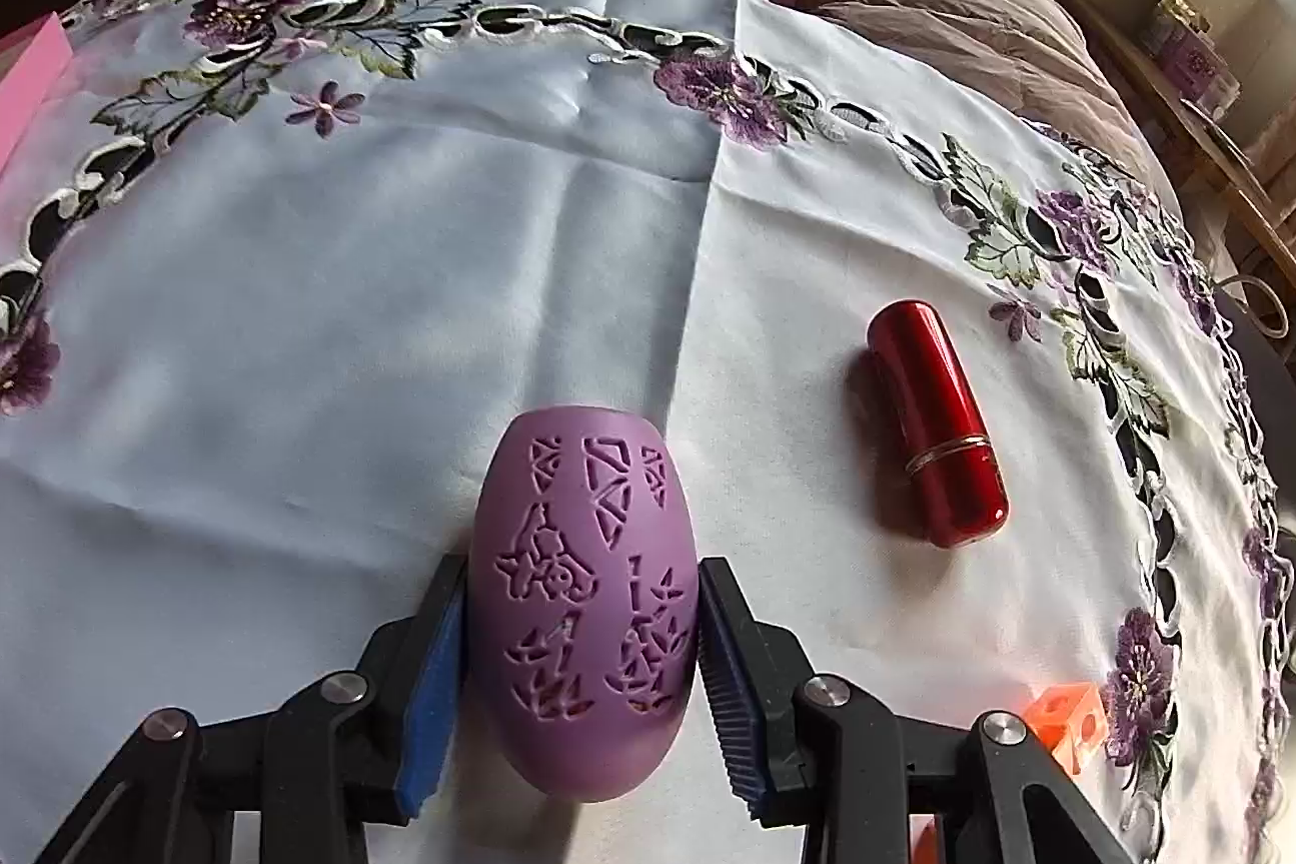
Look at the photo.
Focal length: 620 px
(1) Width of the purple perforated egg-shaped holder located at (583, 592) please.
Solution: 4.0 cm
(2) How far away from the viewer does the small orange block located at (1063, 722) sit?
Solution: 10.9 cm
(3) Determine whether the red lipstick tube located at (936, 426) or the purple perforated egg-shaped holder located at (583, 592) is closer to the camera.
Solution: The purple perforated egg-shaped holder
(4) Find the distance between the white embroidered tablecloth located at (307, 350) and the camera.
Solution: 14.4 cm
